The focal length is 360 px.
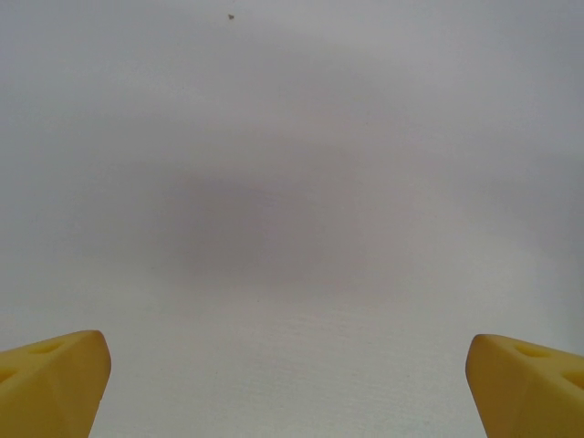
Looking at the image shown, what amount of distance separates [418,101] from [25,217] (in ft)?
0.859

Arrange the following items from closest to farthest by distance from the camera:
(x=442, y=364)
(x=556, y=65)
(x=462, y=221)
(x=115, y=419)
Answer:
(x=115, y=419)
(x=442, y=364)
(x=462, y=221)
(x=556, y=65)

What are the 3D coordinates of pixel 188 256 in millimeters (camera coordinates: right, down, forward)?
(-58, 22, 205)

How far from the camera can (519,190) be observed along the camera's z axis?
0.847 feet

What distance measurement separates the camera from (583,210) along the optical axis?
26.5cm

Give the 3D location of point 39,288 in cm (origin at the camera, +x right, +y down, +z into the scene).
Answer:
(-13.2, 3.7, 18.7)

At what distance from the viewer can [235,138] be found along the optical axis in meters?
0.227

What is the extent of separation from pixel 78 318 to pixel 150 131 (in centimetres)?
11.3

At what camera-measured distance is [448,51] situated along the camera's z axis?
27.5 cm

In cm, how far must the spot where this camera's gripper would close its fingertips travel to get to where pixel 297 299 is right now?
11.9

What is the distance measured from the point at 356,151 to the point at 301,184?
0.046 metres

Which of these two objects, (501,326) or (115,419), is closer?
(115,419)

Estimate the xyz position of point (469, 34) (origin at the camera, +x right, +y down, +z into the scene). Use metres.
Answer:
(0.144, -0.148, 0.283)

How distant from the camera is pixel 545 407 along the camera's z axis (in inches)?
2.67

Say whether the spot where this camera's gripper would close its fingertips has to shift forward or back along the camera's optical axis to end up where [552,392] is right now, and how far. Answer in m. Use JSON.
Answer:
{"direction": "back", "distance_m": 0.027}

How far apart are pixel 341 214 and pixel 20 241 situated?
183mm

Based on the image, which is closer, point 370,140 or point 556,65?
point 370,140

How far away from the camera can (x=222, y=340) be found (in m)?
0.198

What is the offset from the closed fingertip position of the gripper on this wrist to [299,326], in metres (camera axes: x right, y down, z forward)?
(0.004, 0.028, 0.115)

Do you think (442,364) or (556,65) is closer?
(442,364)

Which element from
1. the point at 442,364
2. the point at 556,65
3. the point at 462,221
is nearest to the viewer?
the point at 442,364

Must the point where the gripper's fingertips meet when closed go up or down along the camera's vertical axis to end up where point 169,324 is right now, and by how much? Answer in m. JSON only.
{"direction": "down", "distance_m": 0.023}

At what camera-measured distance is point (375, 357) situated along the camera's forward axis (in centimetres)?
21.2

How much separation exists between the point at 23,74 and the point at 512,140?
0.333 m

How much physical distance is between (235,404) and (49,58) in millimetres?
232

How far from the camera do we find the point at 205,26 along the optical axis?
9.51 inches

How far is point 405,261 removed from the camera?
0.229 m
